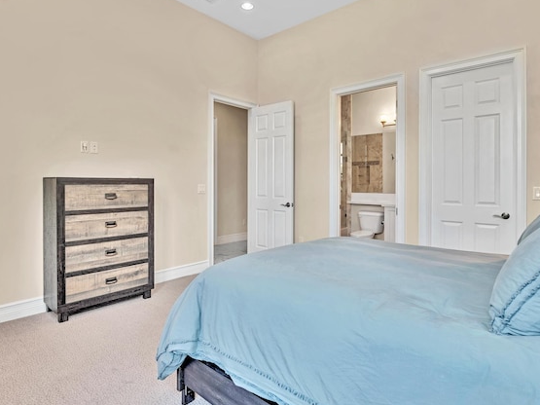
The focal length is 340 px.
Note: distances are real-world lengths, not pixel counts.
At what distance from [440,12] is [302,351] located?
3.57 meters

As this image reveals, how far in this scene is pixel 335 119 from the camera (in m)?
4.15

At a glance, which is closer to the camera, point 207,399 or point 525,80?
point 207,399

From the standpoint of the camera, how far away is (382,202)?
543 centimetres

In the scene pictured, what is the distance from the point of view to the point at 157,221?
3820mm

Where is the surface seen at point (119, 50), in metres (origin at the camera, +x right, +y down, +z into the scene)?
(-1.55, -1.56, 3.46)

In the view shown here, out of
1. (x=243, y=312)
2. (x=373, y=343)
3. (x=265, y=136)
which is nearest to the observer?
(x=373, y=343)

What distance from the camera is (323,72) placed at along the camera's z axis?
4212 mm

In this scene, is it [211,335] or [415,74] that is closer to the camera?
[211,335]

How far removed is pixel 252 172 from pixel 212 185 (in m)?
0.78

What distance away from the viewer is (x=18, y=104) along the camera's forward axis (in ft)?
9.31

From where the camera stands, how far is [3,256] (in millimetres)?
2791

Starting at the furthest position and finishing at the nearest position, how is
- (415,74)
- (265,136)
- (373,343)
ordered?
(265,136)
(415,74)
(373,343)

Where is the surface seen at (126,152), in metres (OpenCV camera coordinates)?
(-1.50, -0.53, 3.54)

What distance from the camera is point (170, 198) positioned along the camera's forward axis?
3938 millimetres

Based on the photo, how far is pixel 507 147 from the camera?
2984 mm

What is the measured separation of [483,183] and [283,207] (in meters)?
2.30

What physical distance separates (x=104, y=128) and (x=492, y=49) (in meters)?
3.75

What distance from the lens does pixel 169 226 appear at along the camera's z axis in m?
3.94

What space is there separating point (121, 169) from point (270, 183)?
194cm

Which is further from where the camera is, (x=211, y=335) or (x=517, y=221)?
(x=517, y=221)

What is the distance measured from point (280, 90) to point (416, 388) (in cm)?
430

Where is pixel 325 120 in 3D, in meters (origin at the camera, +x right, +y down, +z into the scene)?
(0.70, -1.04, 4.21)
